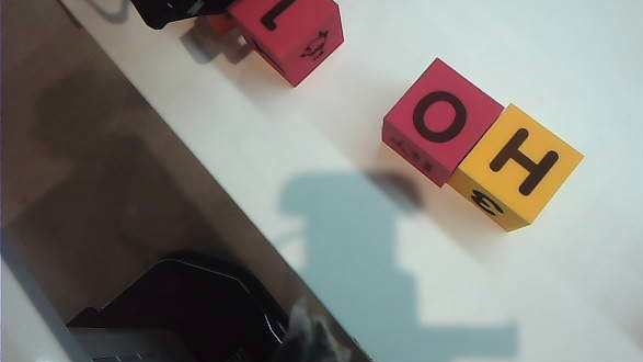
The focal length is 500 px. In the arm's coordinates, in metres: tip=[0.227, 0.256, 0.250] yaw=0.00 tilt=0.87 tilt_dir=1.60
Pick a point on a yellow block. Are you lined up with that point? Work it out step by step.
Yellow block: pixel (517, 167)
Where the gripper would land if lowered straight down: (355, 313)
Error right in the image ~ 0.091 m
Error up in the image ~ 0.080 m
Image right, in the arm's axes = (cos(yaw), sin(yaw)) = (cos(0.00), sin(0.00)) = (1.000, 0.000)
Image up, in the arm's axes = (-sin(yaw), cos(yaw)) = (0.000, 1.000)
Move = error right * image right + error up * image up = 0.091 * (1.000, 0.000) + 0.080 * (0.000, 1.000) = (0.091, 0.080) m
New position = tip + move = (0.227, 0.256) + (0.091, 0.080) = (0.318, 0.336) m
Length of the move = sqrt(0.091**2 + 0.080**2) = 0.121 m
Lined up (within 0.02 m)? 0.121 >= 0.02, so no
